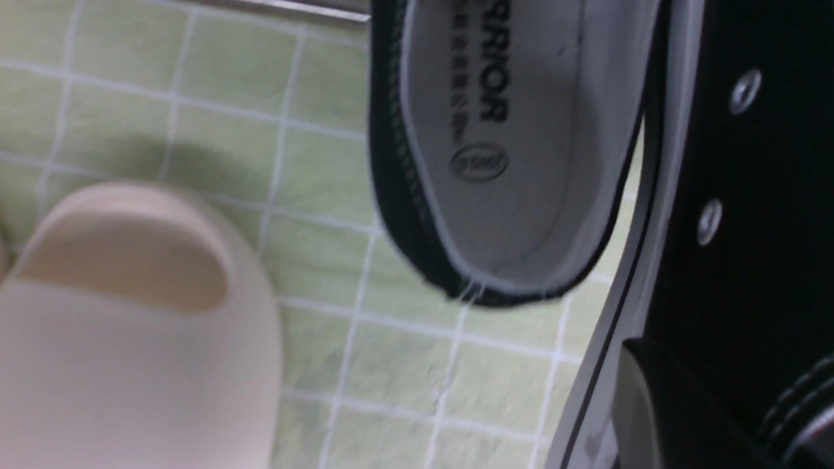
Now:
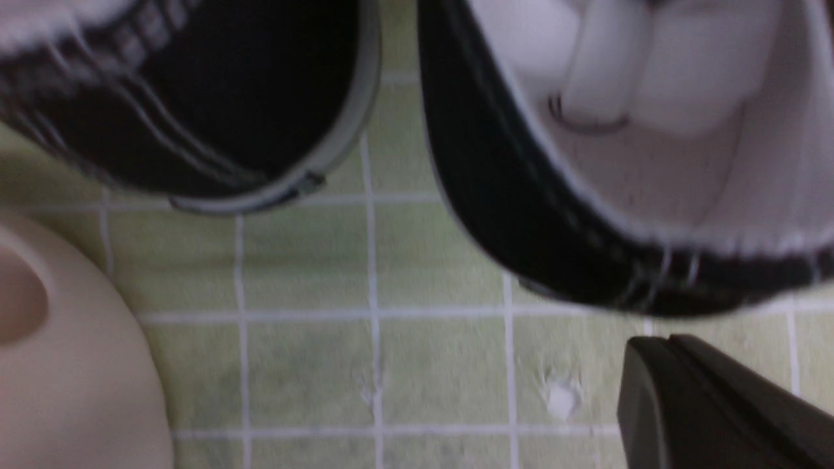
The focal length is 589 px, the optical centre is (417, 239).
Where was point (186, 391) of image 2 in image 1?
[300, 360]
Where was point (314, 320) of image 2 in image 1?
[410, 330]
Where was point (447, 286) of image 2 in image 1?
[514, 328]
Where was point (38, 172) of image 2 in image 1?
[219, 165]
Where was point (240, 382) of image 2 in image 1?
[343, 362]
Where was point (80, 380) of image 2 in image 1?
[251, 346]
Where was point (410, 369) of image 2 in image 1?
[472, 381]
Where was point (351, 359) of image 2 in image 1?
[430, 365]
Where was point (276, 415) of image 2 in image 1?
[364, 393]
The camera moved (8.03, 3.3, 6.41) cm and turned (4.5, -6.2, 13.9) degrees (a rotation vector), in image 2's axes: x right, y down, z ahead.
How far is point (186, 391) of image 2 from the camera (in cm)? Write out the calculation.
Match in image 1: (300, 360)
Lens distortion: small
Corrected for the turn = (300, 360) rotated by (-4.5, 6.2, -13.9) degrees = (401, 424)
Parallax in x = 401 - 186 = 215 px
Pixels from centre = 401 - 417 = -16 px
Depth = (focal length * move right - pixels from centre * move ahead) / parallax = (589 * 8.03 - (-16) * 6.41) / 215 = (4729.67 - (-102.56)) / 215 = 4832.23 / 215 = 22.5 cm
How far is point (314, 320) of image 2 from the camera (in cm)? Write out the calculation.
Match in image 1: (410, 330)
Lens distortion: small
Corrected for the turn = (410, 330) rotated by (-4.5, 6.2, -13.9) degrees = (502, 370)
Parallax in x = 502 - 314 = 188 px
Pixels from centre = 502 - 417 = 85 px
Depth = (focal length * move right - pixels from centre * move ahead) / parallax = (589 * 8.03 - 85 * 6.41) / 188 = (4729.67 - 544.85) / 188 = 4184.82 / 188 = 22.3 cm
